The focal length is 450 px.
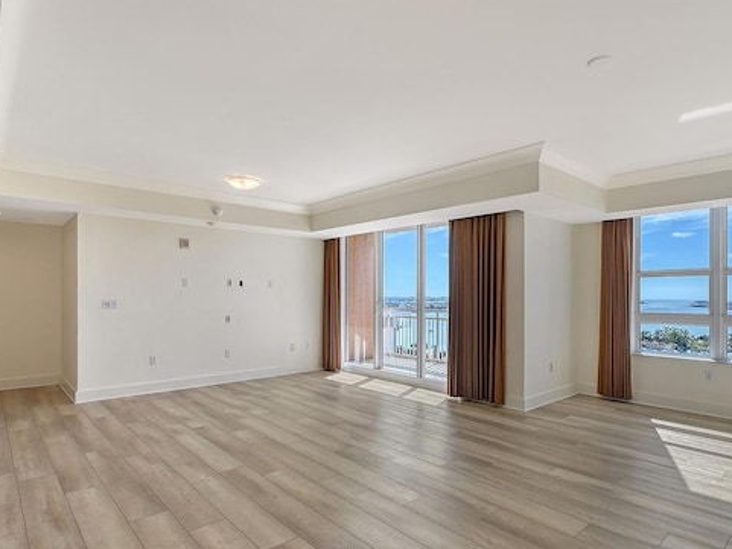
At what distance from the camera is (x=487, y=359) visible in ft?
17.9

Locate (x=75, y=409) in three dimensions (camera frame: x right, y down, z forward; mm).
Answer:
(-3310, 1560, 5329)

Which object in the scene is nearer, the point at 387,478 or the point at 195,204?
the point at 387,478

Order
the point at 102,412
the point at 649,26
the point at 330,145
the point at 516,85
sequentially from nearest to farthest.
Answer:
1. the point at 649,26
2. the point at 516,85
3. the point at 330,145
4. the point at 102,412

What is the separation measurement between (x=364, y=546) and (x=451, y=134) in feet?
10.3

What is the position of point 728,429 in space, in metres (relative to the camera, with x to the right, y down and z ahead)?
(3.62, 1.55, 4.24)

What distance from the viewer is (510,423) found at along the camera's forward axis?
4573 mm

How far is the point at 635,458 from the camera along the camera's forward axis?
3534 millimetres

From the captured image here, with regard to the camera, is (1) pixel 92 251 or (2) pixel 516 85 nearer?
(2) pixel 516 85

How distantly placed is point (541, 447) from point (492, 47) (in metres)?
3.18

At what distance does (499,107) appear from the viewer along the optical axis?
330 cm

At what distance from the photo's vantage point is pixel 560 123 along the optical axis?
140 inches

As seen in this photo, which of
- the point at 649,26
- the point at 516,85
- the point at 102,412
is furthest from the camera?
the point at 102,412

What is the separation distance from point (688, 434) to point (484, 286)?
2564 mm

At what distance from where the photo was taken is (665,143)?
12.9 feet

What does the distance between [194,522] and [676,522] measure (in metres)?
2.86

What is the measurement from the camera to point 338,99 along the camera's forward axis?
326 cm

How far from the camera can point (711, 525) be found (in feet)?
8.12

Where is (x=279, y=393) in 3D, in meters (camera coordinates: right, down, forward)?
(-1.15, 1.61, 6.12)

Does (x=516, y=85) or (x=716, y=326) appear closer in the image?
(x=516, y=85)

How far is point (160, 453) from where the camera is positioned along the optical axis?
3.84 metres

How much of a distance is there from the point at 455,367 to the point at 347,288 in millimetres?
2726

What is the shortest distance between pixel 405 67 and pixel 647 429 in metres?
4.10
